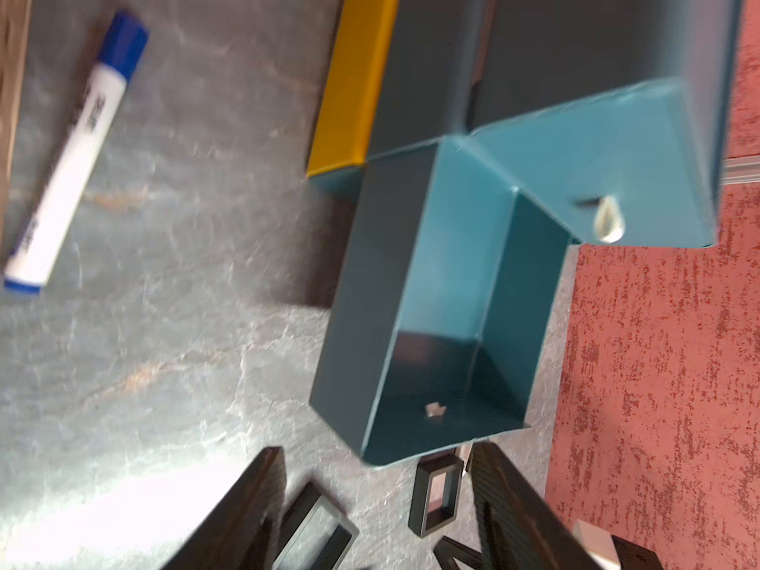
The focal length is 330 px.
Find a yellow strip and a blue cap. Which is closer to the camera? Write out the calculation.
Yellow strip: pixel (355, 92), depth ≈ 22.4 cm
Blue cap: pixel (126, 39), depth ≈ 17.6 cm
Depths: 17.6 < 22.4
Answer: blue cap
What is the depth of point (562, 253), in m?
0.281
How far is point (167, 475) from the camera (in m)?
0.218
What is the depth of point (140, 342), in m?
0.203
